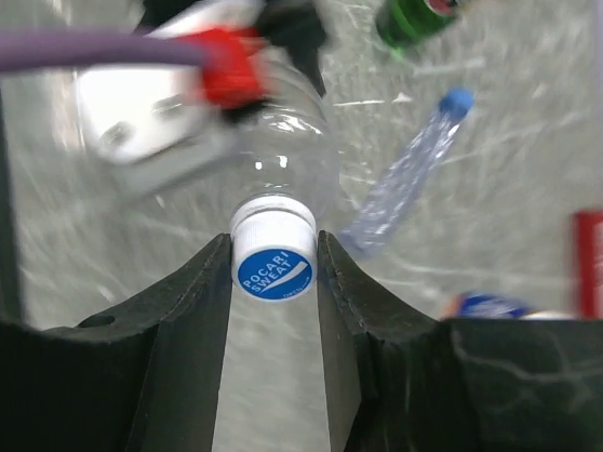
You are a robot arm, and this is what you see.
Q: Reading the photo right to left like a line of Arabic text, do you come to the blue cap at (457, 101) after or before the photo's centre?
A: before
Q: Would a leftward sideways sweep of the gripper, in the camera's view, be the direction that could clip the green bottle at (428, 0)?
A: no
